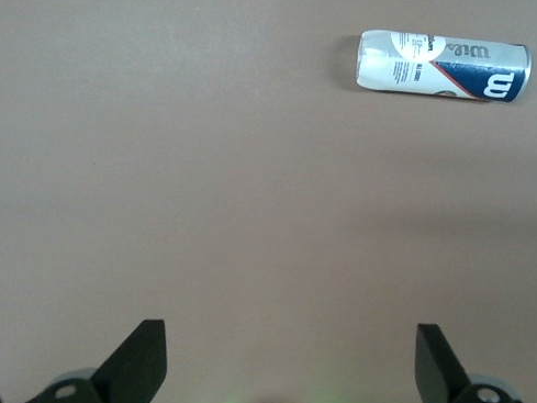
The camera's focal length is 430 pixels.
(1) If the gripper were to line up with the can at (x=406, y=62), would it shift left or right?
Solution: right
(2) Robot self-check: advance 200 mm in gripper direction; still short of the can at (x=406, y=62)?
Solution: yes
